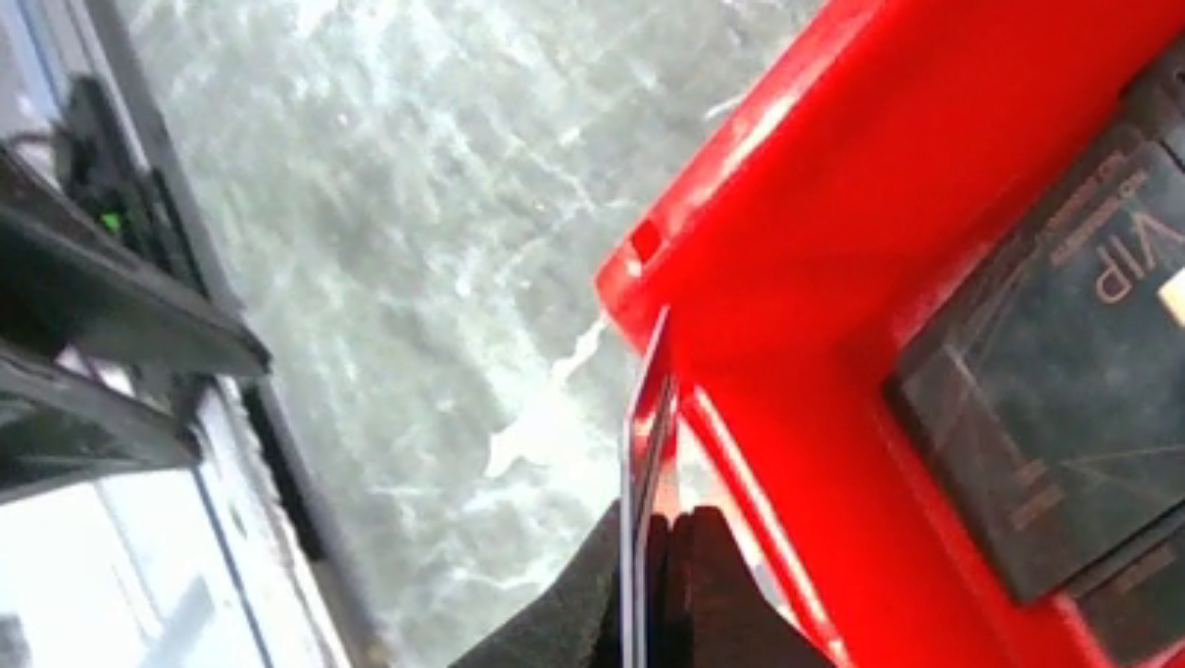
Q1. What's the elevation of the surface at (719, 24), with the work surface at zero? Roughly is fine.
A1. 0.00 metres

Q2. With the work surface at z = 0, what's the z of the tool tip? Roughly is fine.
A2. 0.12 metres

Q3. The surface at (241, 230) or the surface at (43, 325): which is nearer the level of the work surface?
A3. the surface at (241, 230)

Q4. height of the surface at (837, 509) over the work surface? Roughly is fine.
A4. 0.03 metres

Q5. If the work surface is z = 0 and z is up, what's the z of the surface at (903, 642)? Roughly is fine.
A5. 0.03 metres

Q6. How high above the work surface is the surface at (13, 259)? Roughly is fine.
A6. 0.14 metres

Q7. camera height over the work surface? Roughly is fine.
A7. 0.22 metres

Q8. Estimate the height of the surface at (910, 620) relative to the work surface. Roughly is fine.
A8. 0.03 metres

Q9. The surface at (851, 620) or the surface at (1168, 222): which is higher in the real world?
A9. the surface at (851, 620)

